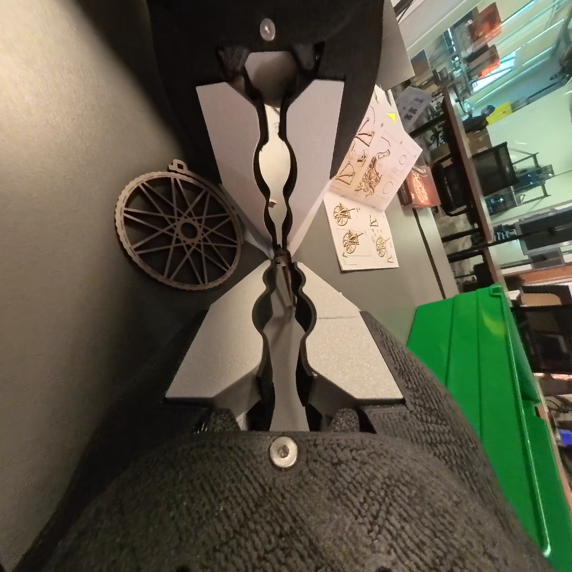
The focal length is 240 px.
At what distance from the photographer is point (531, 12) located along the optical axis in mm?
4183

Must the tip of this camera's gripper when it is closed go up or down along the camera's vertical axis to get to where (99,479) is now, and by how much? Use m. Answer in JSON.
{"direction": "down", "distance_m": 0.053}

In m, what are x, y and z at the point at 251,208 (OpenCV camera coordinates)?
(-0.020, -0.044, 0.138)

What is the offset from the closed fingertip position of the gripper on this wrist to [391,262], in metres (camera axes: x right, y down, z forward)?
(0.148, -0.020, 0.183)

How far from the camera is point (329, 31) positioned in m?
0.090

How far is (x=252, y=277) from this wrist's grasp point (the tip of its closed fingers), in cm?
4.1

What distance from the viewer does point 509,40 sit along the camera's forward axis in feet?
14.689

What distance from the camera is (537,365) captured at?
5.195 feet

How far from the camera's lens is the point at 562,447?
2234 mm

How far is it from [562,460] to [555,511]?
3.230 m

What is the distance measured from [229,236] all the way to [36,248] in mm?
87

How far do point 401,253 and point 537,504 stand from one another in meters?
0.302

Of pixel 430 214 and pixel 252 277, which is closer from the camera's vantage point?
pixel 252 277

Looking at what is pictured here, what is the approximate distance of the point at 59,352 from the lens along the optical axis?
88mm

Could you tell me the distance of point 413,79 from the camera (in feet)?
15.052

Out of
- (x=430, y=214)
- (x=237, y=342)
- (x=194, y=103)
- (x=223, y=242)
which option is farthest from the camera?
(x=430, y=214)

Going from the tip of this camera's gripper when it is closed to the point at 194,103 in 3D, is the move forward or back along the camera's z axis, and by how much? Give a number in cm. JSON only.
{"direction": "back", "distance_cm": 4.6}

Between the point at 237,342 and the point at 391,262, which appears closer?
the point at 237,342

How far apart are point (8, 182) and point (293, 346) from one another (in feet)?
0.518

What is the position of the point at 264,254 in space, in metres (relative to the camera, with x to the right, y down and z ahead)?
(-0.016, -0.022, 0.171)

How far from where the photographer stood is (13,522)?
0.073 m

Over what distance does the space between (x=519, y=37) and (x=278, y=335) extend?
765.5 cm

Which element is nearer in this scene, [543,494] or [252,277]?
[252,277]

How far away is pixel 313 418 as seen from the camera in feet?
0.549

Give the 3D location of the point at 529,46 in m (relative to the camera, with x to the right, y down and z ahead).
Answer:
(4.548, -4.476, 4.476)

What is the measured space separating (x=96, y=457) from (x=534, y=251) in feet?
7.498

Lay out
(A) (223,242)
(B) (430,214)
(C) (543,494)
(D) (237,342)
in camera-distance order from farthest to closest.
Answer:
(B) (430,214) → (C) (543,494) → (A) (223,242) → (D) (237,342)
